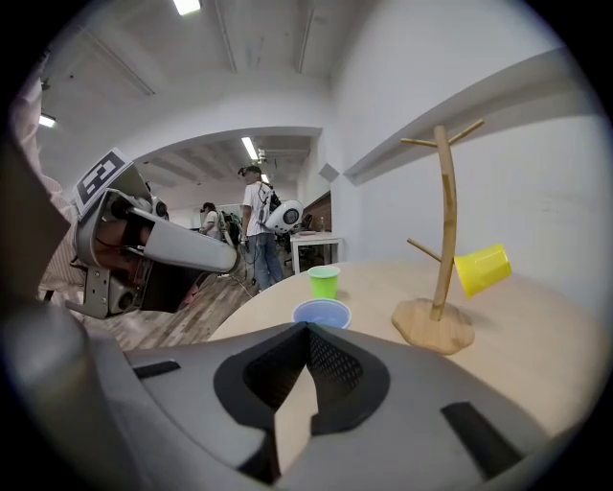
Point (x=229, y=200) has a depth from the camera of 5.0 m.
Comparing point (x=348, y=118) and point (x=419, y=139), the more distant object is point (x=348, y=118).
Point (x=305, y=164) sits 4.1 m from the camera.
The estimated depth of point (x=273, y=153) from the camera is 3.4 m.
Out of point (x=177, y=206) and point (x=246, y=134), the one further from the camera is point (x=177, y=206).
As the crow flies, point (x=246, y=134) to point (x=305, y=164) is 2.8 m.
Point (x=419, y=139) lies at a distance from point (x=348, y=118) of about 0.9 m.
